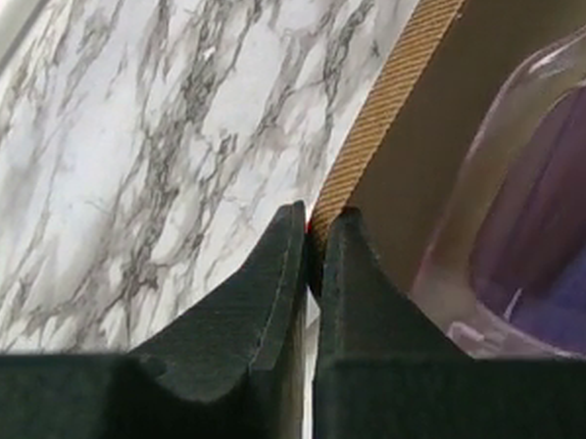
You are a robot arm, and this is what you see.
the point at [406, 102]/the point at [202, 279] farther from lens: point at [202, 279]
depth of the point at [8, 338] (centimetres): 43.9
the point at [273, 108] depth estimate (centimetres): 31.2
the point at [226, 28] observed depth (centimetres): 35.6
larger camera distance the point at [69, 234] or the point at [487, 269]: point at [69, 234]
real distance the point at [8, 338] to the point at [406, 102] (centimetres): 36.2
